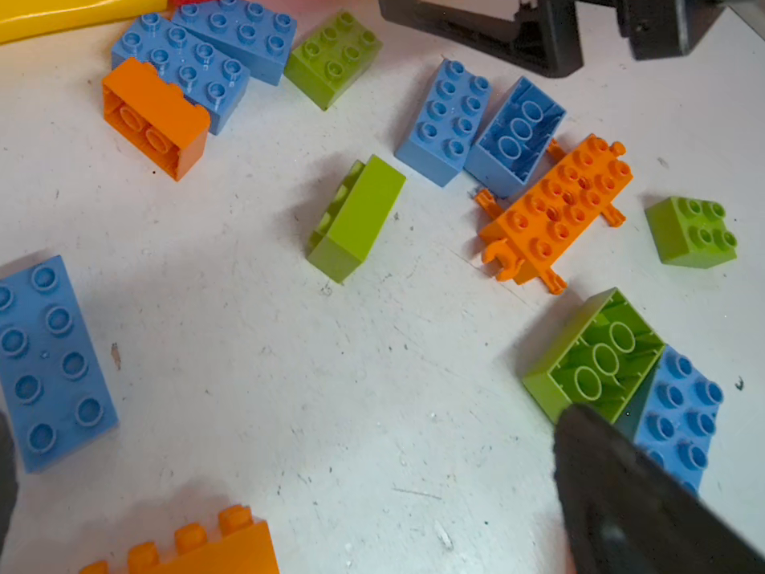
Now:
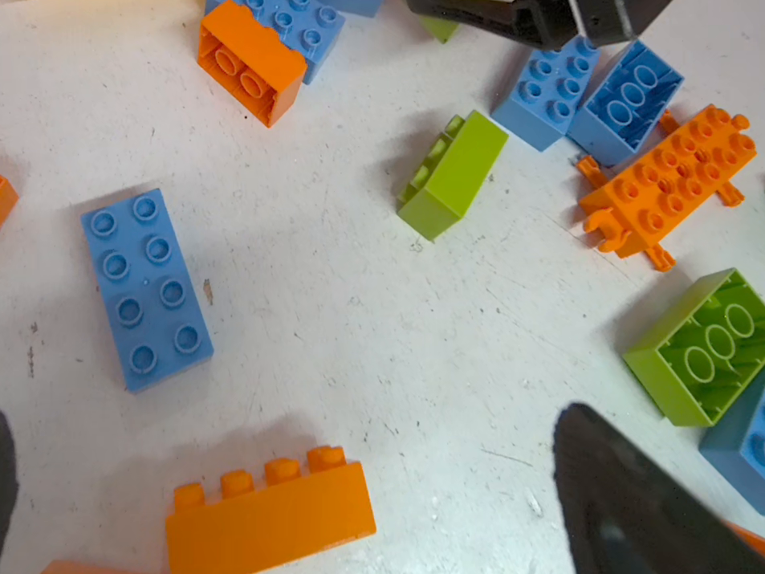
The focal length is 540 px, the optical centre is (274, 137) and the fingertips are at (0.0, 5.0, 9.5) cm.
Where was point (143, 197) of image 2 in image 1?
[42, 265]
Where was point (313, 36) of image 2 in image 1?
[217, 89]
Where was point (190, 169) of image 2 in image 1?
[96, 230]
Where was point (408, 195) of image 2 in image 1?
[315, 240]
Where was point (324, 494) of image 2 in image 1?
[232, 558]
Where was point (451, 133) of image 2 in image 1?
[352, 178]
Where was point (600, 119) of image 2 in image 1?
[491, 154]
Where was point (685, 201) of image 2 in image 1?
[571, 227]
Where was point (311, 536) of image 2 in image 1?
out of view
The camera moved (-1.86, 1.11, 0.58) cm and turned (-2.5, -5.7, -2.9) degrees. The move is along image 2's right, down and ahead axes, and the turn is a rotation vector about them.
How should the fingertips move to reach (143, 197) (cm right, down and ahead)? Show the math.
In image 1: (42, 265)
Lens distortion: small
Corrected for the turn = (42, 265) rotated by (2.5, 5.7, 2.9) degrees = (100, 226)
Shift in x = 100 - 143 = -43 px
Pixels from centre = 100 - 274 = -174 px
Depth = (focal length × move right - pixels from centre × move ahead) / shift = (540 × (-1.86) - (-174) × 0.58) / (-43) = (-1004.4 - (-100.92)) / (-43) = -903.48 / (-43) = 21.0 cm
Right of the camera = (x - centre x) × depth / focal length = (143 - 274) × 21.0 / 540 = -5.1 cm
Down from the camera = (y - centre y) × depth / focal length = (197 - 137) × 21.0 / 540 = 2.3 cm
From the fingertips = (right, down, depth) - fingertips = (-5.1, 2.3, 21.0) - (0.0, 5.0, 9.5) = (-5.1, -2.7, 11.5) cm
Between the fingers? no
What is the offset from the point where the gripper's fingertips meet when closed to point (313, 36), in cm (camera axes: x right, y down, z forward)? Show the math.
In image 1: (217, 89)
Lens distortion: small
Corrected for the turn = (217, 89) rotated by (2.5, 5.7, 2.9) degrees = (274, 64)
Shift in x = 274 - 313 = -39 px
Pixels from centre = 274 - 274 = 0 px
Depth = (focal length × move right - pixels from centre × move ahead) / shift = (540 × (-1.86) - 0 × 0.58) / (-39) = (-1004.4 - 0) / (-39) = -1004.4 / (-39) = 25.8 cm
Right of the camera ≈ 1.9 cm
Down from the camera ≈ -4.5 cm
From the fingertips = (right, down, depth) - fingertips = (1.9, -4.5, 25.8) - (0.0, 5.0, 9.5) = (1.9, -9.5, 16.3) cm
Between the fingers? no
